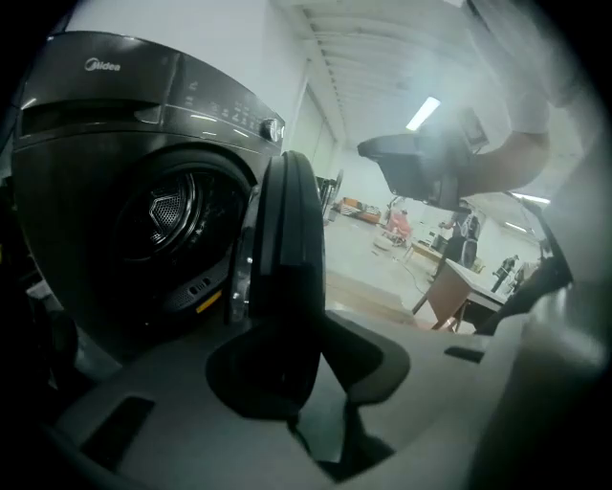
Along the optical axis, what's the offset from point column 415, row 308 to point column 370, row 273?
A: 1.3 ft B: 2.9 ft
B

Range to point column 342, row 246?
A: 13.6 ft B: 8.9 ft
B

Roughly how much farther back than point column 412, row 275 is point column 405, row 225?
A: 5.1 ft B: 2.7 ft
A

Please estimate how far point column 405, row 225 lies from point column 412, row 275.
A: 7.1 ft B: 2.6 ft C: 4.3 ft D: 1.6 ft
A

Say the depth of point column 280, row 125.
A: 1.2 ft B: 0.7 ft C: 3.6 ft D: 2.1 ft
A

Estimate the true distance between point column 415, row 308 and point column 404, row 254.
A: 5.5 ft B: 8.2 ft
B

